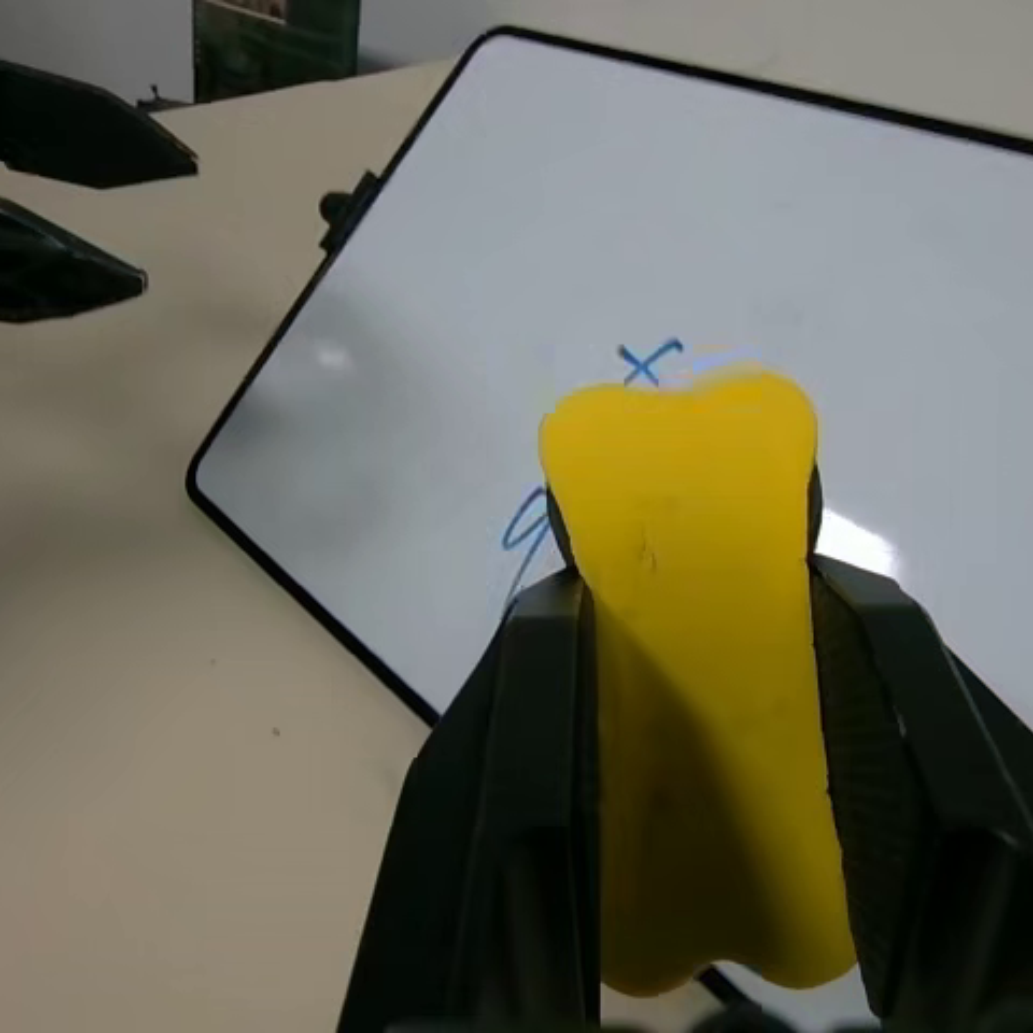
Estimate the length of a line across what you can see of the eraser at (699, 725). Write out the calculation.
Real size ≈ 6.4 cm
Edges: (675, 391), (717, 961)
Apparent size = sqrt((717 - 675)^2 + (961 - 391)^2) = 572 px
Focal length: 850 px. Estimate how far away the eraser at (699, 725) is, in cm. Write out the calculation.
Distance = focal length * real size / apparent size = 850 * 6.4 / 572 = 9.5 cm
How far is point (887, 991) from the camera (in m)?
0.072
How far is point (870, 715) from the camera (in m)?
0.072
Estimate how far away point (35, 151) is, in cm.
23.3
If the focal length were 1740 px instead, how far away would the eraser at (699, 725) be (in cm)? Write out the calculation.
Distance = focal length * real size / apparent size = 1740 * 6.4 / 572 = 19.5 cm
